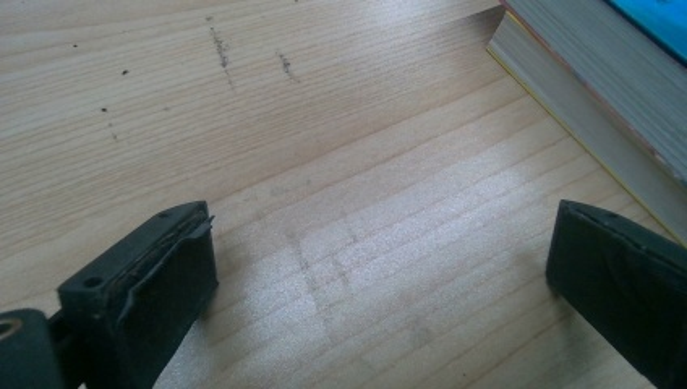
Query: For this photo, is the spot at <420, 83> or the spot at <490, 320> closer to the camera? Answer in JSON.
Result: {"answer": "spot at <490, 320>"}
Query: Which is nearest the camera out of the spot at <86, 196> and the spot at <230, 65>? Answer in JSON.
Result: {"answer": "spot at <86, 196>"}
Query: Can you tell me whether the spot at <438, 67> or the spot at <446, 255> is closer to the camera? Answer in JSON.
Result: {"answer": "spot at <446, 255>"}
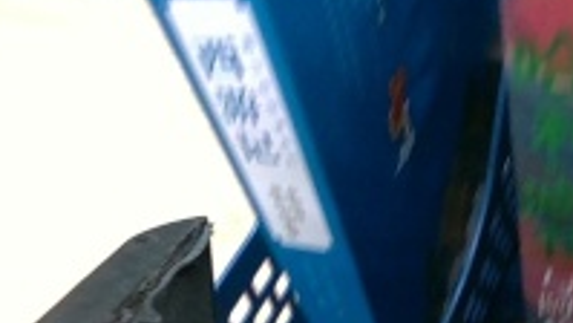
Query: For this photo, is the spot at <554, 41> or the spot at <177, 119> closer to the camera? Answer in JSON.
Result: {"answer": "spot at <554, 41>"}
Query: Which is nearest the camera out of the spot at <292, 30> and the spot at <439, 162>? Answer in JSON.
Result: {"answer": "spot at <292, 30>"}
Query: Can you tell me whether the spot at <148, 295> or the spot at <346, 315> is closer to the camera? Answer in JSON.
Result: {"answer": "spot at <148, 295>"}
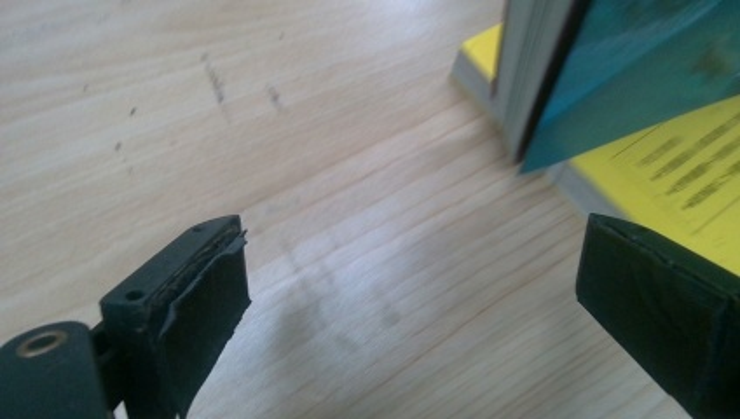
Query: Which is nearest the camera out of the spot at <143, 248> and the spot at <130, 100>? Answer in JSON.
Result: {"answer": "spot at <143, 248>"}
